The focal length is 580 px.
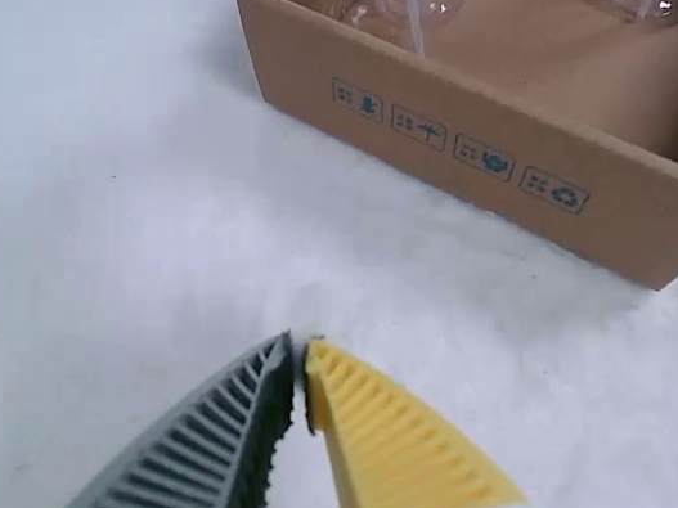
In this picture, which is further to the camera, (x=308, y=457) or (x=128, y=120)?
(x=128, y=120)

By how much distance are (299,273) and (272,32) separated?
2.90 inches

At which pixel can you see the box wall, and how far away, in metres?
(474,154), 0.169 metres

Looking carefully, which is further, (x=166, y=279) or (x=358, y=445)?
(x=166, y=279)

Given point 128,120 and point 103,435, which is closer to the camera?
point 103,435

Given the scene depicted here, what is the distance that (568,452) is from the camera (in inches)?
6.24

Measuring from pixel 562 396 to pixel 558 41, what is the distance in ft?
0.444

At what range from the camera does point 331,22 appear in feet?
0.525

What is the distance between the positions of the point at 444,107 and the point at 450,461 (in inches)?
3.91

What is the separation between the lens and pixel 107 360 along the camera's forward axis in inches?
6.85

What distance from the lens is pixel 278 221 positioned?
0.633ft

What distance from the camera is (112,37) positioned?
23.5 centimetres

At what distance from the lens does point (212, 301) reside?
0.595 feet

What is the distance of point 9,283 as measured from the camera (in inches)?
7.36

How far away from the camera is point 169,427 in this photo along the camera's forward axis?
98mm

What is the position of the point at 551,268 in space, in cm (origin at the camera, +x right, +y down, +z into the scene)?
(6.6, 0.4, 18.2)

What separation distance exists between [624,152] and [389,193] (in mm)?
76

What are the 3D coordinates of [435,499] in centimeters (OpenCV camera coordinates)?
(1.4, 3.5, 8.5)
